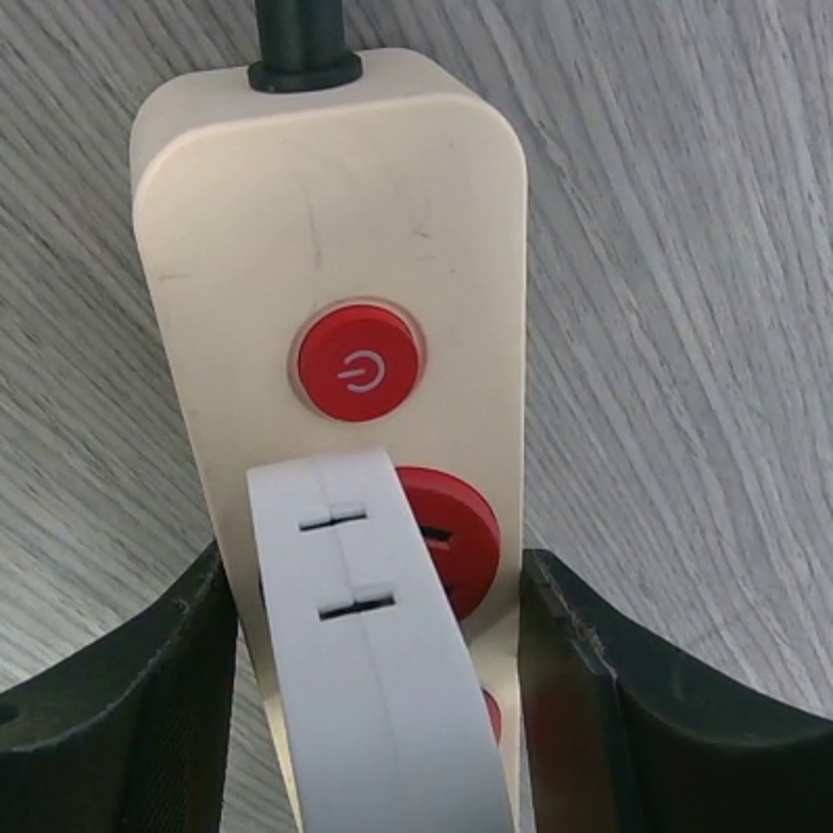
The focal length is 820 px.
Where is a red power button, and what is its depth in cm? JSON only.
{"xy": [360, 360], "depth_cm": 10.3}
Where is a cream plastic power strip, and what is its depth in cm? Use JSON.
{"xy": [332, 234], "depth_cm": 9.5}
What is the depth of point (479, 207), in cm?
9.8
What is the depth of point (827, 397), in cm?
17.7
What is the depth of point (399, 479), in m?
0.11
